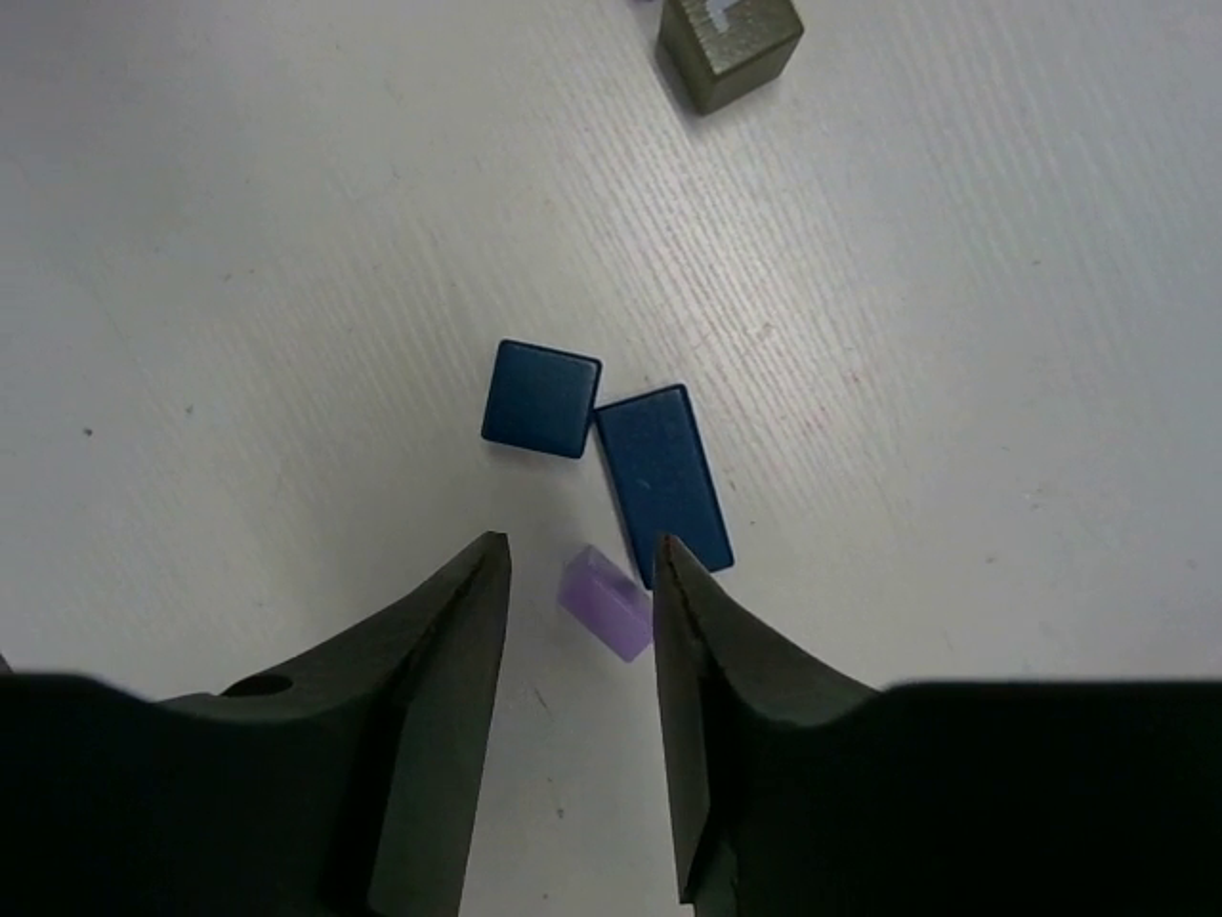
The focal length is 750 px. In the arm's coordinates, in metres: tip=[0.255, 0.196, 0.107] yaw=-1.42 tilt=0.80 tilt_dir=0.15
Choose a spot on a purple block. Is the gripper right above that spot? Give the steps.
Purple block: at (600, 593)
Going straight down, the gripper lands at: (590, 493)
Offset right in the picture ~ 0.003 m
Offset up in the picture ~ -0.025 m
Picture right, in the arm's axes = (cos(yaw), sin(yaw)) = (cos(-1.42), sin(-1.42)) = (0.150, -0.989)
Picture up, in the arm's axes = (-sin(yaw), cos(yaw)) = (0.989, 0.150)
Move = offset right * picture right + offset up * picture up = 0.003 * (0.150, -0.989) + (-0.025) * (0.989, 0.150) = (-0.024, -0.007) m
New position = tip + move = (0.255, 0.196) + (-0.024, -0.007) = (0.231, 0.189) m
Length of the move = sqrt((-0.024)**2 + (-0.007)**2) = 0.025 m
Lined up (within 0.02 m)? 0.025 >= 0.02, so no
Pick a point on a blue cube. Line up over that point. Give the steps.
Blue cube: at (541, 396)
Going straight down, the gripper lands at: (590, 493)
Offset right in the picture ~ -0.013 m
Offset up in the picture ~ 0.031 m
Picture right, in the arm's axes = (cos(yaw), sin(yaw)) = (cos(-1.42), sin(-1.42)) = (0.150, -0.989)
Picture up, in the arm's axes = (-sin(yaw), cos(yaw)) = (0.989, 0.150)
Move = offset right * picture right + offset up * picture up = -0.013 * (0.150, -0.989) + 0.031 * (0.989, 0.150) = (0.029, 0.018) m
New position = tip + move = (0.255, 0.196) + (0.029, 0.018) = (0.284, 0.214) m
Length of the move = sqrt(0.029**2 + 0.018**2) = 0.034 m
Lined up before the move (within 0.02 m)? 0.034 >= 0.02, so no
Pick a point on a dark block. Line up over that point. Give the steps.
Dark block: at (728, 46)
Going straight down, the gripper lands at: (590, 493)
Offset right in the picture ~ 0.036 m
Offset up in the picture ~ 0.127 m
Picture right, in the arm's axes = (cos(yaw), sin(yaw)) = (cos(-1.42), sin(-1.42)) = (0.150, -0.989)
Picture up, in the arm's axes = (-sin(yaw), cos(yaw)) = (0.989, 0.150)
Move = offset right * picture right + offset up * picture up = 0.036 * (0.150, -0.989) + 0.127 * (0.989, 0.150) = (0.131, -0.017) m
New position = tip + move = (0.255, 0.196) + (0.131, -0.017) = (0.386, 0.179) m
Length of the move = sqrt(0.131**2 + (-0.017)**2) = 0.132 m
Lined up before the move (within 0.02 m)? 0.132 >= 0.02, so no
